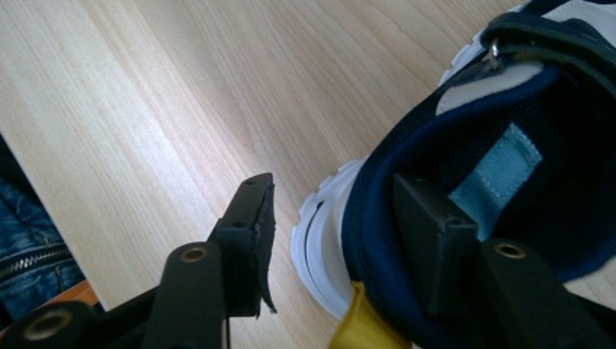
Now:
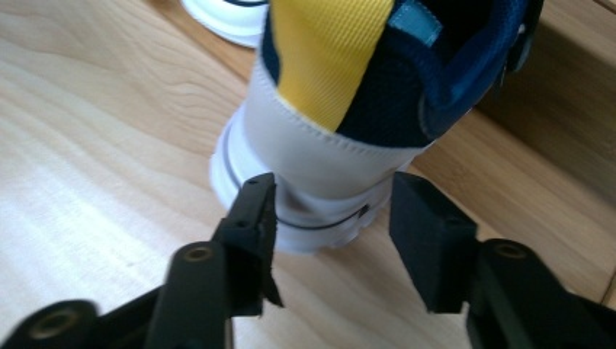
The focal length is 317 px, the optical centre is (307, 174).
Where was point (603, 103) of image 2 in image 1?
out of view
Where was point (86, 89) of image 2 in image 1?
out of view
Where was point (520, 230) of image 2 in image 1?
out of view
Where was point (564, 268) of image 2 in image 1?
out of view
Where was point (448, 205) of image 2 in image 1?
on the gripper
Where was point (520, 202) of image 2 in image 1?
out of view
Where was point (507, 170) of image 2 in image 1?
out of view
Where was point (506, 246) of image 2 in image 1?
on the gripper
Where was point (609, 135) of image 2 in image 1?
out of view
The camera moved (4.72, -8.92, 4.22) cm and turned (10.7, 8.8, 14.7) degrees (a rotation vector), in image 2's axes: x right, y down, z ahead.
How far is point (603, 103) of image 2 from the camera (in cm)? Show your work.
Same point in image 1: out of view, so can't triangulate
Depth by eye ≈ 19.7 cm
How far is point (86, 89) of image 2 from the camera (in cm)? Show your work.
Same point in image 1: out of view, so can't triangulate
Depth by eye ≈ 18.0 cm
